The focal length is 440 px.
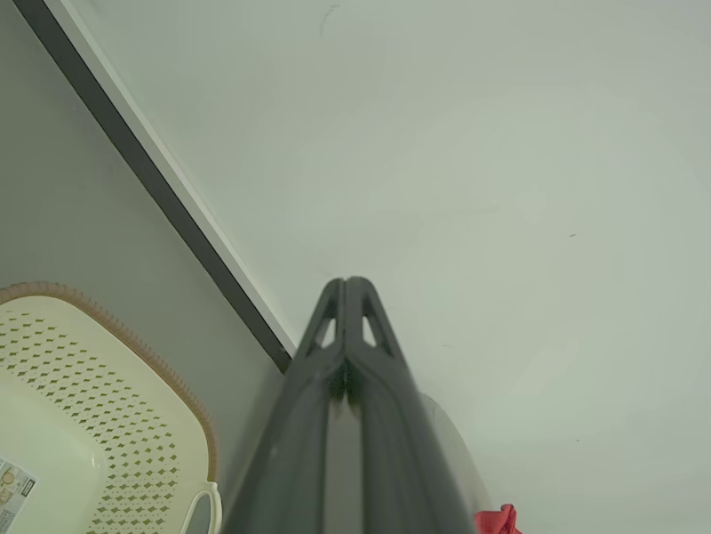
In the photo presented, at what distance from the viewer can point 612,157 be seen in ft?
1.83

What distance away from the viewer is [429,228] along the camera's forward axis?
25.11 inches

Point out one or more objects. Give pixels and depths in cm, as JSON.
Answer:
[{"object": "basket", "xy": [11, 439], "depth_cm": 40.3}]

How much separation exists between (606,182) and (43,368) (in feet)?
2.24

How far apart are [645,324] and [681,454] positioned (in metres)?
0.43

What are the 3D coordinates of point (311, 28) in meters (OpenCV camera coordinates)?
(-0.049, -0.269, 0.493)

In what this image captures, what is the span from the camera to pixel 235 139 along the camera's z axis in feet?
1.90

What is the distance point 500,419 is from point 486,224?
0.48m

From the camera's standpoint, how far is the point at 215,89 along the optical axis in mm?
539

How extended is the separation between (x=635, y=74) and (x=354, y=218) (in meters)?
0.38

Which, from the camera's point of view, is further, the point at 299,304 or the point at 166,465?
the point at 299,304

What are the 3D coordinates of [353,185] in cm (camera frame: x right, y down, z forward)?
(-0.3, -11.2, 60.6)

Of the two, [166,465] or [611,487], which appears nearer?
[166,465]

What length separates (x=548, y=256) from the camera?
0.65 m

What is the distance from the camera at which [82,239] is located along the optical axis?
536 millimetres

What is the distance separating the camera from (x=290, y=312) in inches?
30.12

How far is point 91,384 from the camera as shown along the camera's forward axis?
0.41 metres
